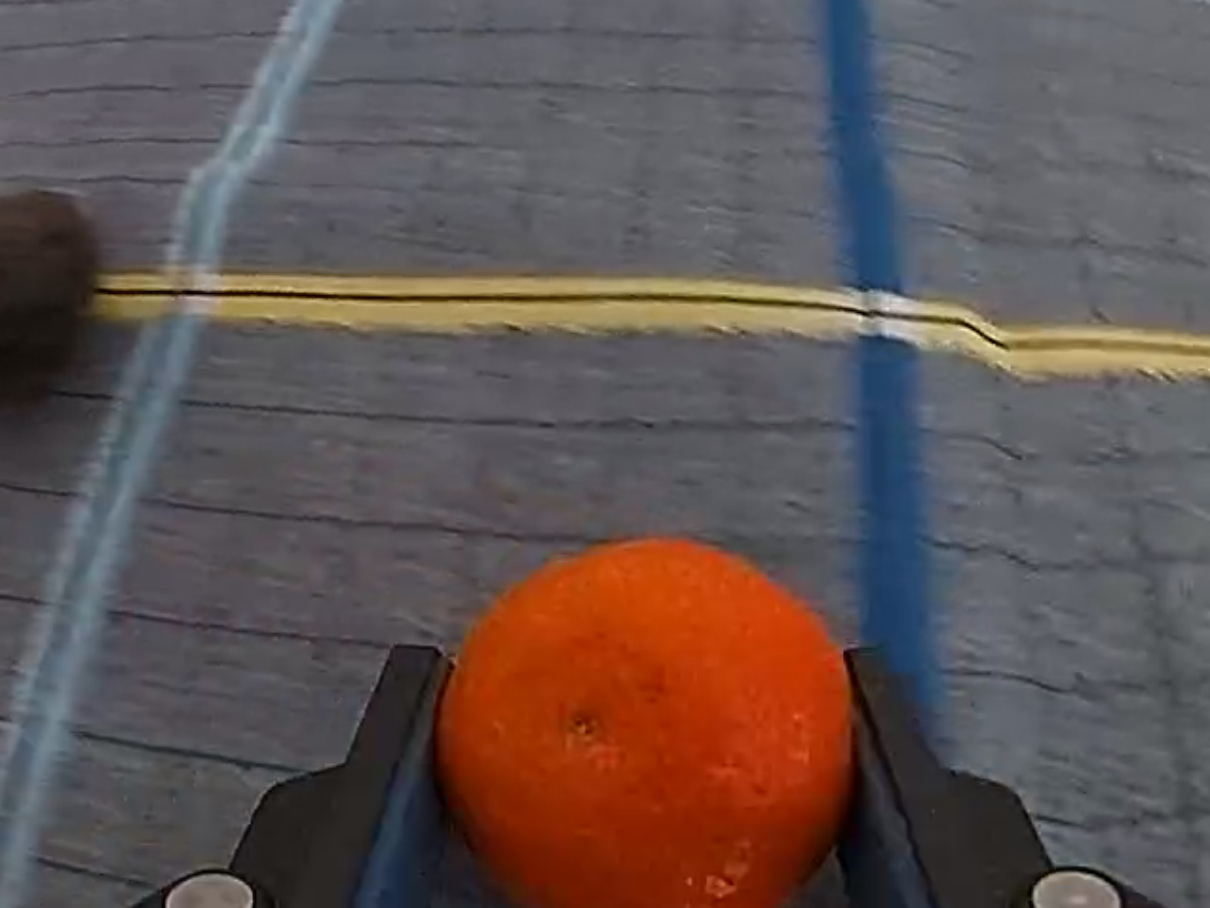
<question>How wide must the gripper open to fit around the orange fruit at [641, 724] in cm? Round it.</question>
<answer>roughly 4 cm</answer>
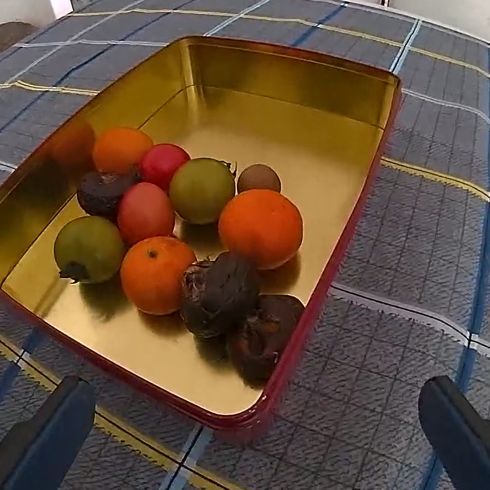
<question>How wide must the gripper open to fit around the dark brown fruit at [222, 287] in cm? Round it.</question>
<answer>roughly 3 cm</answer>
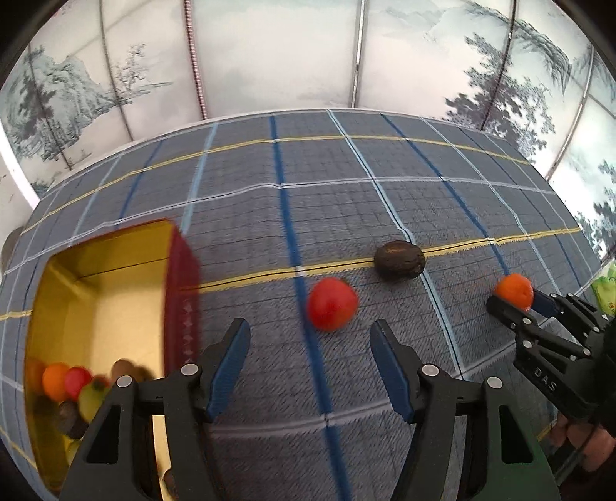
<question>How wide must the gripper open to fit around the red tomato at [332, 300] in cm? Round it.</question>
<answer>roughly 3 cm</answer>
